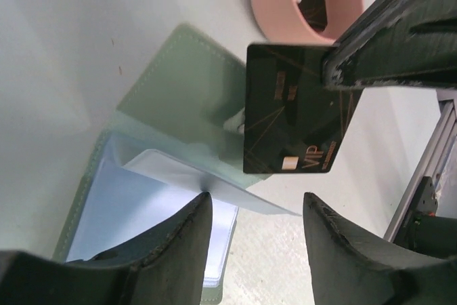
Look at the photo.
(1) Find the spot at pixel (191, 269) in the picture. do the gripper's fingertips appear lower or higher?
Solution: In the picture, the gripper's fingertips appear higher than the spot at pixel (191, 269).
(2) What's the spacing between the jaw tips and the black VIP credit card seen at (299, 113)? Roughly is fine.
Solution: Something like 0.05m.
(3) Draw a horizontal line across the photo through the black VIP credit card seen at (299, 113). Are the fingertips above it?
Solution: No.
